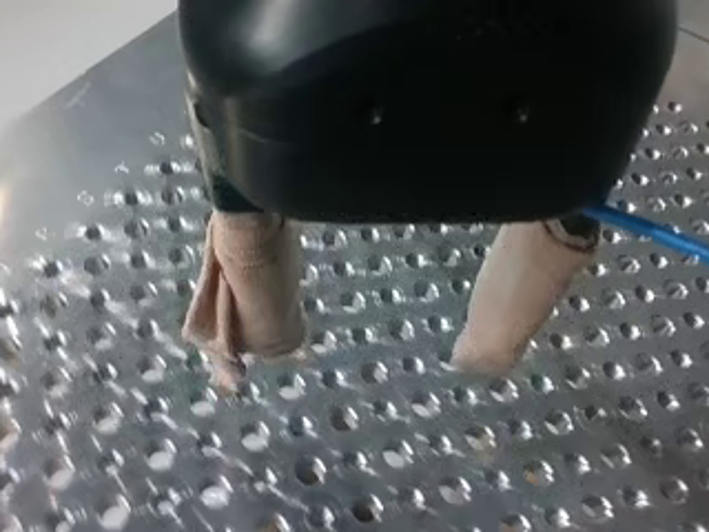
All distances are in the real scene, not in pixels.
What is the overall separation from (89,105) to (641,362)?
237mm

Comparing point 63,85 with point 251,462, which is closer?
point 251,462

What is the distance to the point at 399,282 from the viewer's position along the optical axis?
0.815 ft

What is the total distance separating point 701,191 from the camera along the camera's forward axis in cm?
30.1

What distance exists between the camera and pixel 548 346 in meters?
0.24

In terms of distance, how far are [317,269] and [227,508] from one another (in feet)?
0.30

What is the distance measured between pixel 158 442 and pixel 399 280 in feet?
0.33

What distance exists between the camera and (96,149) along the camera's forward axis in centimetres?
26.6

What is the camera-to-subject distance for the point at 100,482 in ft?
0.63

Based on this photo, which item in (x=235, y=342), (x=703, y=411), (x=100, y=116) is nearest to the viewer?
(x=235, y=342)

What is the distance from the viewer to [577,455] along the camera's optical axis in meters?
0.22

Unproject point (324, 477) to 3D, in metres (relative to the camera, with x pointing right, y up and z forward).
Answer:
(-0.009, -0.064, 0.202)

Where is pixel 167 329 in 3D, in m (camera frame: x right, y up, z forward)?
(-0.063, -0.021, 0.225)

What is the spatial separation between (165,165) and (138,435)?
0.11 meters

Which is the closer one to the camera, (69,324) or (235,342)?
(235,342)

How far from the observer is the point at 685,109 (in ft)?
1.09

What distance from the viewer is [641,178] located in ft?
0.99

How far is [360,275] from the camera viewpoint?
248 millimetres

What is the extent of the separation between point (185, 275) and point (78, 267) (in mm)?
36

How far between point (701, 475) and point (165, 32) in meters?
0.28

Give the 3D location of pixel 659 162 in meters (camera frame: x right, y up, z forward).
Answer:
(0.137, 0.046, 0.307)

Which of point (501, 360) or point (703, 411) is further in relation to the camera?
point (703, 411)

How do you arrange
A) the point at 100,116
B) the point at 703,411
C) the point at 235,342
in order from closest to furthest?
1. the point at 235,342
2. the point at 703,411
3. the point at 100,116
